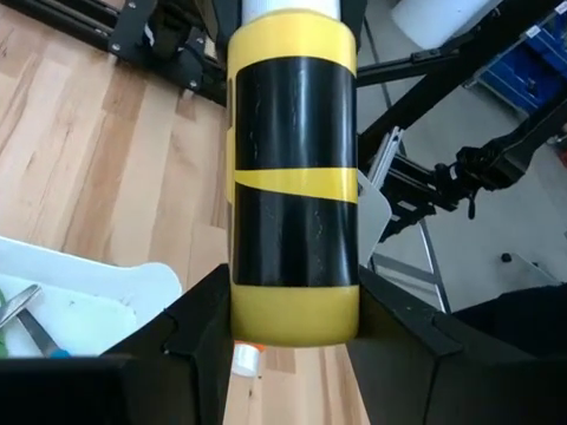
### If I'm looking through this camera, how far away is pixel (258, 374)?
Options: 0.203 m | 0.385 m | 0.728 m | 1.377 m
0.385 m

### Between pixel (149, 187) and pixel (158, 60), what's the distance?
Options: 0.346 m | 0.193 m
0.193 m

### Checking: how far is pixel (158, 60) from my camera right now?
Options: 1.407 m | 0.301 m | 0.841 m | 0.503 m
0.503 m

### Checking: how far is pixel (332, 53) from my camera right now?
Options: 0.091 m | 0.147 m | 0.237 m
0.091 m

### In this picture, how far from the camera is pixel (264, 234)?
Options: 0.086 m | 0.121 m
0.086 m

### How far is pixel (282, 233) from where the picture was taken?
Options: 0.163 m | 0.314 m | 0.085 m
0.085 m

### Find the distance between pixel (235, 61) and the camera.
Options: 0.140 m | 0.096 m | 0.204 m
0.096 m

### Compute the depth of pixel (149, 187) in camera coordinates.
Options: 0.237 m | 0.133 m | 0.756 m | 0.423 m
0.423 m

